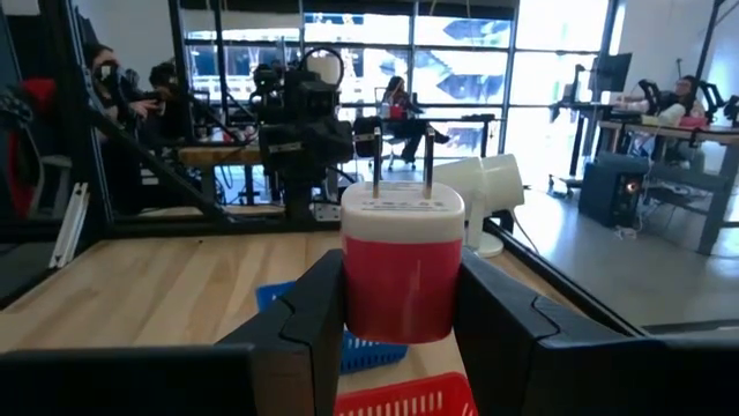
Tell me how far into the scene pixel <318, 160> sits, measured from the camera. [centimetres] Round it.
53
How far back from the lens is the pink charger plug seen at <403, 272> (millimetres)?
89
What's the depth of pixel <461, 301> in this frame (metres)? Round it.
0.09
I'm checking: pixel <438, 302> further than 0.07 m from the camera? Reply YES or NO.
YES
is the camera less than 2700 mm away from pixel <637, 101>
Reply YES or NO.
NO
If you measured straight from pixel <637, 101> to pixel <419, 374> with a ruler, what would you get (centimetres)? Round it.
407
